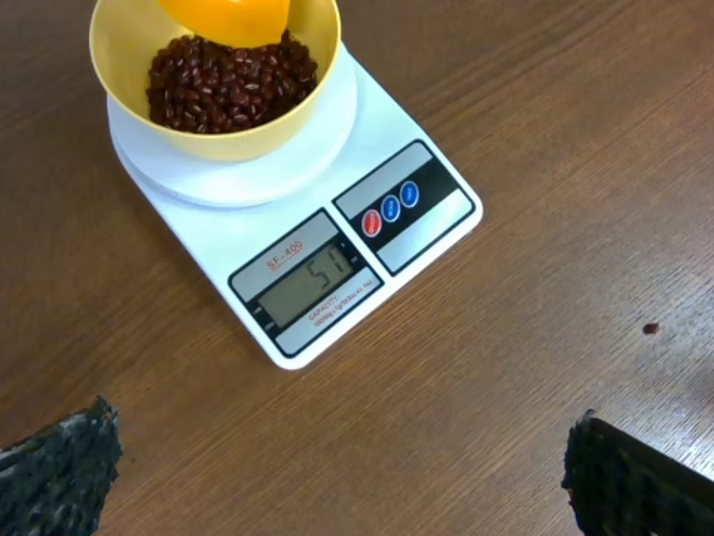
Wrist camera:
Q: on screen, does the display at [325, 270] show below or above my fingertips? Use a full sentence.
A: In the picture, the display at [325, 270] is above the fingertips.
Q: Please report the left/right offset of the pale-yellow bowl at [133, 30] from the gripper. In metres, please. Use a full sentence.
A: Lining my fingers up with the pale-yellow bowl at [133, 30] takes a sideways move of 0.114 m left.
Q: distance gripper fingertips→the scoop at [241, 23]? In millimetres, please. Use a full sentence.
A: The separation between the fingertips and the scoop at [241, 23] measures 210 mm.
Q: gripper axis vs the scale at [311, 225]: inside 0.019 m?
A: No
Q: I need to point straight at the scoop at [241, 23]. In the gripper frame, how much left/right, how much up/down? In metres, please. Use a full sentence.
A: Aligning the claw with the scoop at [241, 23] in the gripper's own frame takes 0.052 m left and 0.077 m up.
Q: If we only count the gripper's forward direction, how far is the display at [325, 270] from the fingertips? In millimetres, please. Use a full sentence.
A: The fingertips would draw even with the display at [325, 270] after a forward move of 172 mm.
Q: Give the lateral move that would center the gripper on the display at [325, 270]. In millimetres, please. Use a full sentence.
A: To line the gripper up with the display at [325, 270], it needs to move 14 mm left.
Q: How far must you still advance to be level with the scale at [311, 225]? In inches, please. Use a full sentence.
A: Looking down the gripper's axis, the fingertips are behind the scale at [311, 225] by 7.3 in.
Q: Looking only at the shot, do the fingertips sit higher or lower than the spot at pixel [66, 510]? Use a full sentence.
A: In the shot, the fingertips appear higher than the spot at pixel [66, 510].
